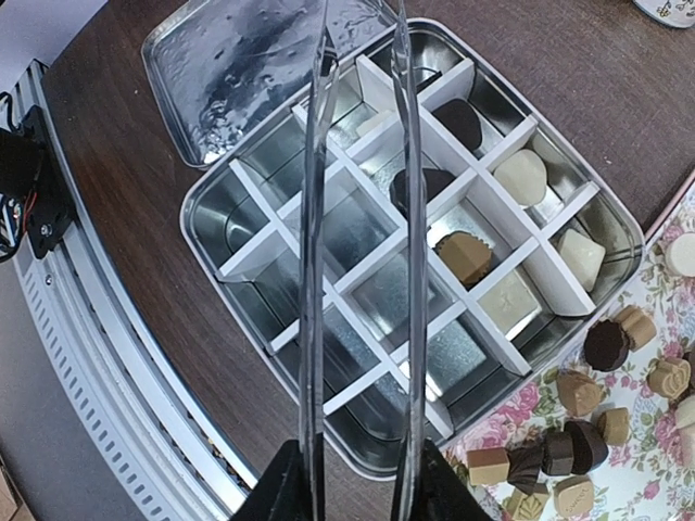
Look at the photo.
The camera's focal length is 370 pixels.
Distance from the jaw tips to the chocolate located at 590,447 along the approach axis?
3.6 centimetres
Is the chocolate located at 590,447 further left than the gripper is? Write 1 for yes and 0 for no.
0
My camera shows the chocolate located at 590,447; should I move up or down in this frame to point straight at it?
down
